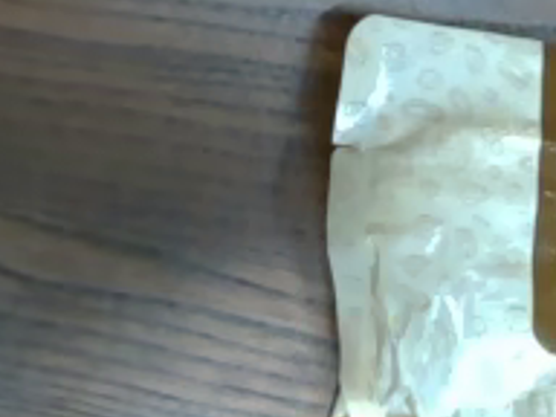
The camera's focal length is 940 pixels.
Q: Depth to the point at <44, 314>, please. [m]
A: approximately 0.22 m
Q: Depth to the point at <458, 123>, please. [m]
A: approximately 0.19 m
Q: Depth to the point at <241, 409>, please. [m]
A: approximately 0.24 m
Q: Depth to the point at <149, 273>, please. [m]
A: approximately 0.22 m
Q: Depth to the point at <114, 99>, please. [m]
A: approximately 0.21 m
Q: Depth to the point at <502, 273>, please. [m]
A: approximately 0.19 m
